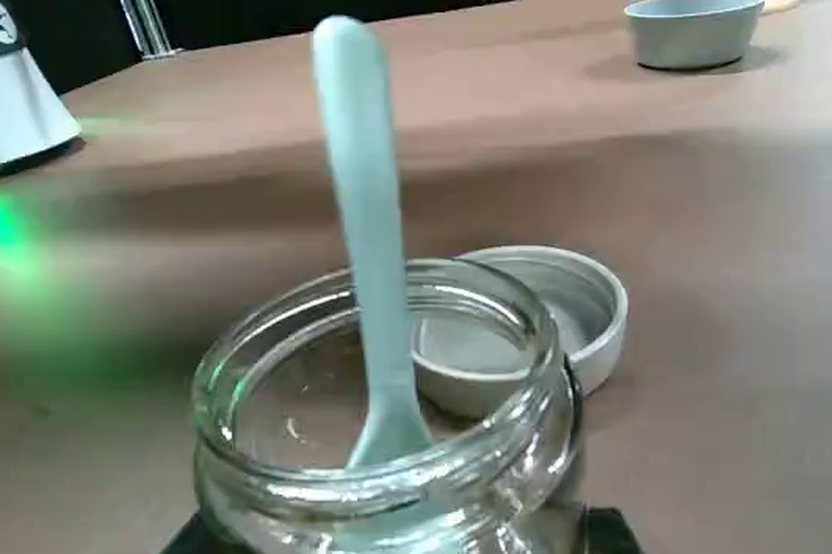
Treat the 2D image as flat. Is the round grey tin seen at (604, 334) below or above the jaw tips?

The round grey tin seen at (604, 334) appears above the jaw tips in the 2D image.

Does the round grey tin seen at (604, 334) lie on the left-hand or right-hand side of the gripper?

Hmm, right.

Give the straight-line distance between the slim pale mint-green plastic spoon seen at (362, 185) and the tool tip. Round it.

0.09 m.

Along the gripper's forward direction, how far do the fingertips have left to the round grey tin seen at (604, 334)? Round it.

Approximately 0.05 m.

